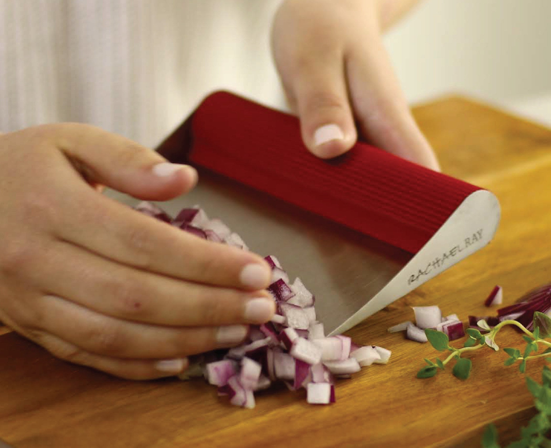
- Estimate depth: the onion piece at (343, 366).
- 510 millimeters
